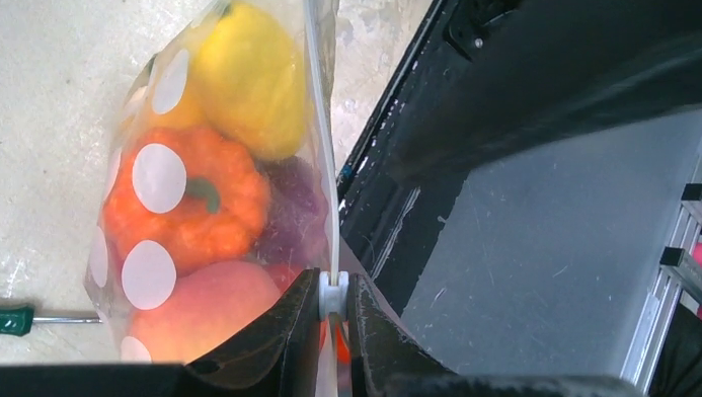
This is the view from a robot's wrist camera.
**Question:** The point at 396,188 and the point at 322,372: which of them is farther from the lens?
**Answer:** The point at 396,188.

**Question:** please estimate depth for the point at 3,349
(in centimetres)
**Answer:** 27.7 centimetres.

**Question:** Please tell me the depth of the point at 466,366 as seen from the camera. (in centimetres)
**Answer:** 46.0 centimetres.

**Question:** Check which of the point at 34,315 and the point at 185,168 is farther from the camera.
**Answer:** The point at 34,315.

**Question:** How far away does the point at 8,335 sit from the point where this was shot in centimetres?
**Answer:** 27.8 centimetres.

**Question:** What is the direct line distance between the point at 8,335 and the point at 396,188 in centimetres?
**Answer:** 31.2 centimetres.

